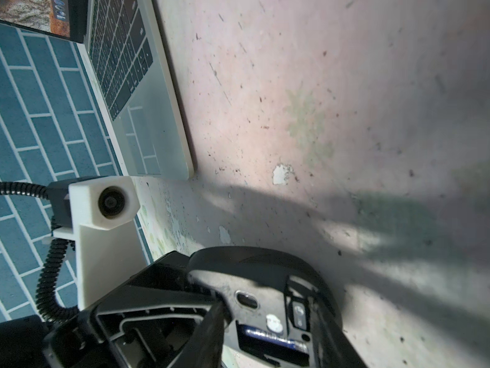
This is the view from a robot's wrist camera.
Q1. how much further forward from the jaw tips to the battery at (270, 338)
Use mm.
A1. 6

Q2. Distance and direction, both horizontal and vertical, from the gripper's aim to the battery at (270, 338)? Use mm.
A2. right 4, down 28

